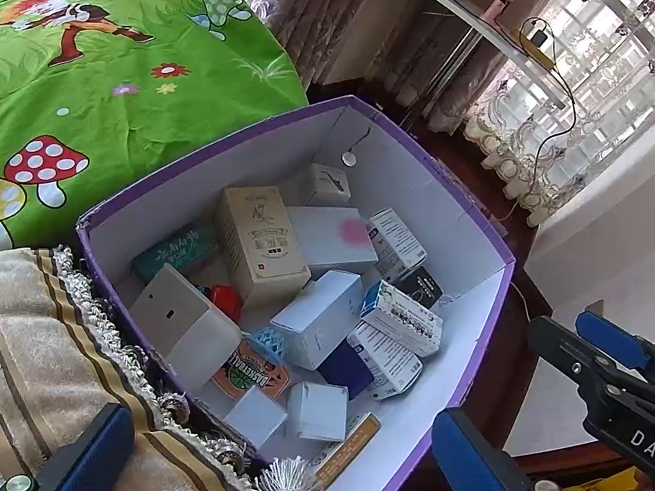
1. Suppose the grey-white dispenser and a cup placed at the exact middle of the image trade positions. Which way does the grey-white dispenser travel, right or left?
Right.
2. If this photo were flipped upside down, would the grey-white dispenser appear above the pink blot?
Yes.
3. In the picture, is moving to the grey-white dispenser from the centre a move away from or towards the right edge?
Away from.
